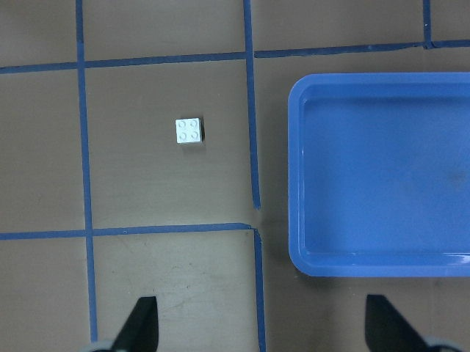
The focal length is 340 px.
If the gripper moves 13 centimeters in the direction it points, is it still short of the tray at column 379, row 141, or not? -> yes
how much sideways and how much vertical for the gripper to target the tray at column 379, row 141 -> 18.5 centimeters right, 7.4 centimeters up
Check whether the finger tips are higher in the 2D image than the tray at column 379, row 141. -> no
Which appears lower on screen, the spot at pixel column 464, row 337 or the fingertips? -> the spot at pixel column 464, row 337
